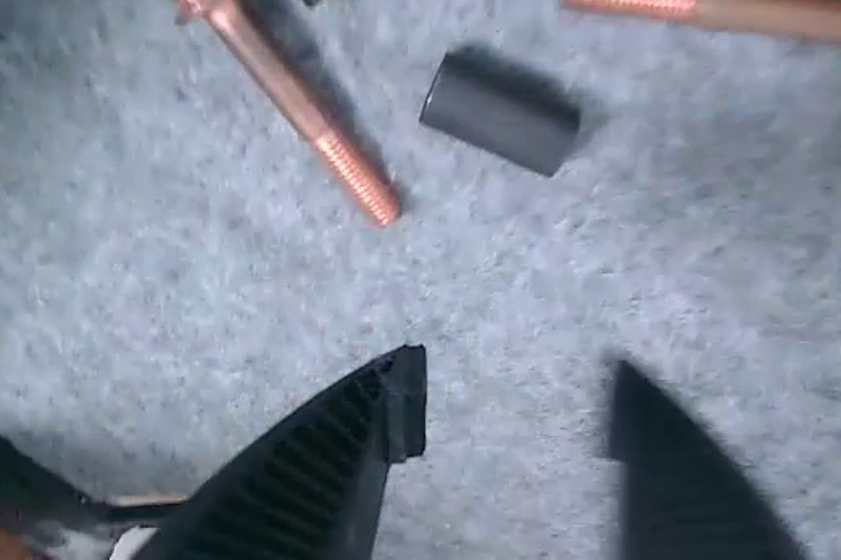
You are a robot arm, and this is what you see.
[request] Checking: how far is the sleeve at [500, 111] from the bolt at [285, 82] (metres)?
[reply] ~0.049 metres
[request] Along whichever side is longest, how long is the sleeve (metres)?
[reply] ~0.035 metres
[request] What distance is the bolt from the camera at (metres)?
[reply] ~0.166 metres
